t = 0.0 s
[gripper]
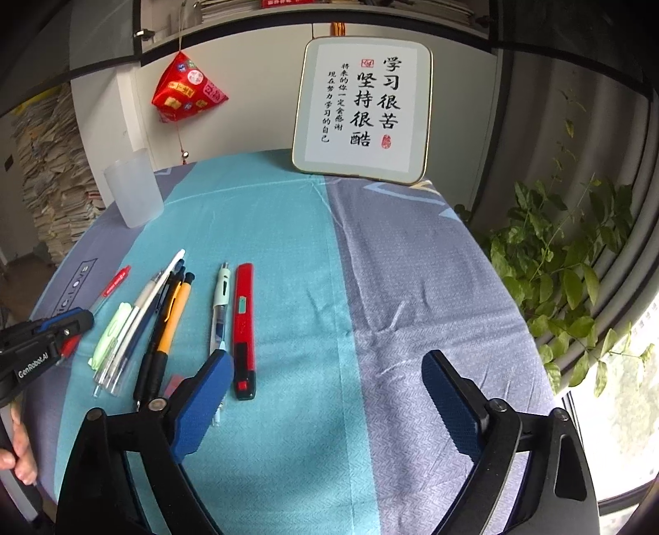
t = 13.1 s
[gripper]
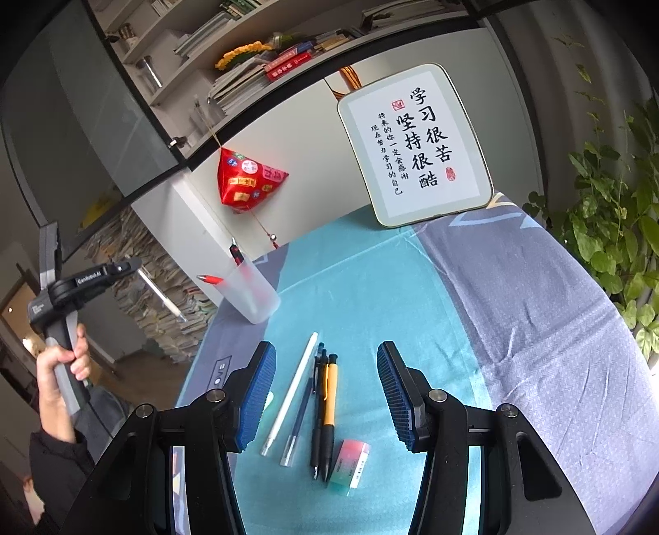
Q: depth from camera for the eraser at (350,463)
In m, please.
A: 0.156 meters
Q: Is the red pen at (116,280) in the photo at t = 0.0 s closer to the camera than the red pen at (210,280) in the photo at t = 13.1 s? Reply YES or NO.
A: YES
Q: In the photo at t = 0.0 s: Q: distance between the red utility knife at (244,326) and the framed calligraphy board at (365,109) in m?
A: 0.316 meters
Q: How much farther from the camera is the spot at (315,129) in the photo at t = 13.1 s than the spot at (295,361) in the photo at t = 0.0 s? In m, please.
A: 0.436 meters
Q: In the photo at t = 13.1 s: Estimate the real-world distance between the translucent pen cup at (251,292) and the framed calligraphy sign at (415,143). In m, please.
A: 0.329 meters
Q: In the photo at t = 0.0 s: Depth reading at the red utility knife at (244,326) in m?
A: 0.163 meters
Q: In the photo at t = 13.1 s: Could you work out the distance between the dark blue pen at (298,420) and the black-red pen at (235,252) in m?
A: 0.236 meters
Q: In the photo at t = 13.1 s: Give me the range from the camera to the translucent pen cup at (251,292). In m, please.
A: 0.365 meters
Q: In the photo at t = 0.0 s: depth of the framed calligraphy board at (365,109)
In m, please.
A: 0.291 meters
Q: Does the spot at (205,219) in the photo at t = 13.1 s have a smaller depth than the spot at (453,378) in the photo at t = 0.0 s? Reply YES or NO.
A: NO
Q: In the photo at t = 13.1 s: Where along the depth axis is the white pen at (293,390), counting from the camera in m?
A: 0.248 meters
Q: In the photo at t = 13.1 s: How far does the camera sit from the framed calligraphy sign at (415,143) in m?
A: 0.317 meters
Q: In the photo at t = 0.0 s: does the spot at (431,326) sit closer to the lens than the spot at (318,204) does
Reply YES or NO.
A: YES
